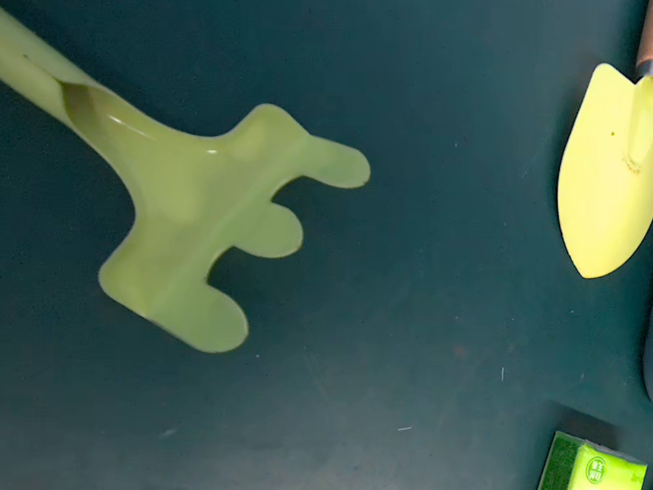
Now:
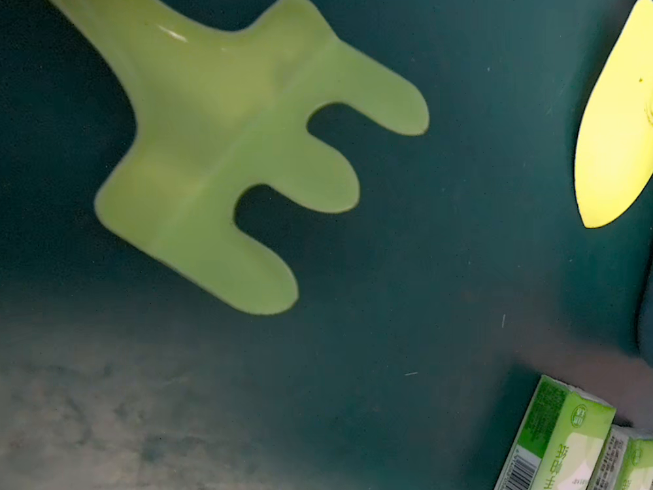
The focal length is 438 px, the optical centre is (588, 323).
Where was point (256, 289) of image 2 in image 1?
[214, 331]
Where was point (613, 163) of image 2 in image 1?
[600, 212]
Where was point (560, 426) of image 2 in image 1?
[575, 483]
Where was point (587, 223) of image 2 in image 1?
[584, 274]
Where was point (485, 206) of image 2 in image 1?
[466, 262]
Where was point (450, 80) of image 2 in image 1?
[417, 155]
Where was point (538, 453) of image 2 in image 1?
out of view
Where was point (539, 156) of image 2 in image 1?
[517, 212]
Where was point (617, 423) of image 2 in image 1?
out of view
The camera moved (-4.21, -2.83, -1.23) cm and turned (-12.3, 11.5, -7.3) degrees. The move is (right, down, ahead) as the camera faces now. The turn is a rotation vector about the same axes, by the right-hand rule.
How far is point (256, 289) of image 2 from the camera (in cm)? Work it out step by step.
Match in image 1: (214, 331)
Lens distortion: small
Without the rotation = (214, 331) rotated by (12.3, -11.5, 7.3) degrees = (18, 158)
Parallax in x = 18 - 256 = -238 px
Pixels from centre = 18 - 588 = -570 px
Depth = (focal length * move right - pixels from centre * move ahead) / parallax = (438 * (-4.21) - (-570) * (-1.23)) / (-238) = (-1843.98 - 701.1) / (-238) = -2545.08 / (-238) = 10.7 cm
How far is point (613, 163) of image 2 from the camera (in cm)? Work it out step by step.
Match in image 1: (600, 212)
Lens distortion: small, but non-square pixels can throw off triangulation
Depth ≈ 23.0 cm
